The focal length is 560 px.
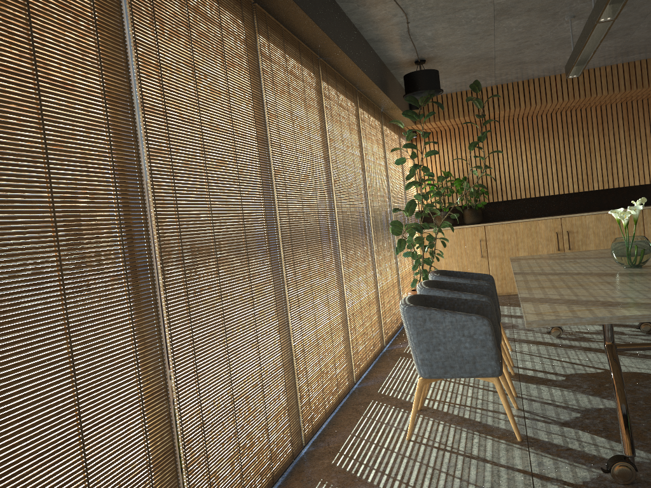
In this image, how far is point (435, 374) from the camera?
12.5 ft

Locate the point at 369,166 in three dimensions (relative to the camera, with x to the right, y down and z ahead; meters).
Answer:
(0.52, -0.94, 6.79)

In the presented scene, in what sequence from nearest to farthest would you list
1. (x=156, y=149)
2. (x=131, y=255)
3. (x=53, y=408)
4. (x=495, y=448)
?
(x=53, y=408), (x=131, y=255), (x=156, y=149), (x=495, y=448)

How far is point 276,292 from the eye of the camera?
12.0 feet

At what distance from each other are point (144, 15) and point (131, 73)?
0.31 metres

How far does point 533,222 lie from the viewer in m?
9.57

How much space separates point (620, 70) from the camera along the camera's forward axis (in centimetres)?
857

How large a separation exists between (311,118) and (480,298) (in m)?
2.03

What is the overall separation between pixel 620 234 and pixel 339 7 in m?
6.53

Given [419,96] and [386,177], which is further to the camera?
[386,177]

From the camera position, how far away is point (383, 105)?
7594 millimetres

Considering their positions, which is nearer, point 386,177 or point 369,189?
point 369,189

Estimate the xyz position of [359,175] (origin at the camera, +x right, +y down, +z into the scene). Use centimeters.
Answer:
(40, -81, 662)

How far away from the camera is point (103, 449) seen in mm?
2008

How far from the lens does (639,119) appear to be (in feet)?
31.3

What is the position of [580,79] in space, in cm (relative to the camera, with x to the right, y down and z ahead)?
(396, -255, 874)

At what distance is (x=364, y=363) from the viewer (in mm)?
5673

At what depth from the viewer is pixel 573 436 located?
363cm

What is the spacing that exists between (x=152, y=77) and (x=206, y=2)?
846mm

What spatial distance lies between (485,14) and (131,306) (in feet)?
16.4

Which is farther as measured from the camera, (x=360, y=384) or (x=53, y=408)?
(x=360, y=384)

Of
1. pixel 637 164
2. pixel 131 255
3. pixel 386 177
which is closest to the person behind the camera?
pixel 131 255

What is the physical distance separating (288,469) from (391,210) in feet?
16.1
